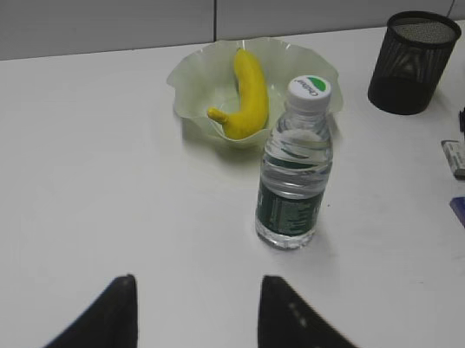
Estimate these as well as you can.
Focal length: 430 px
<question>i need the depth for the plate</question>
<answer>roughly 571 millimetres</answer>
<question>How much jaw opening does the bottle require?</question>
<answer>roughly 57 millimetres</answer>
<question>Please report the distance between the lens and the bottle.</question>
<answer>roughly 341 millimetres</answer>
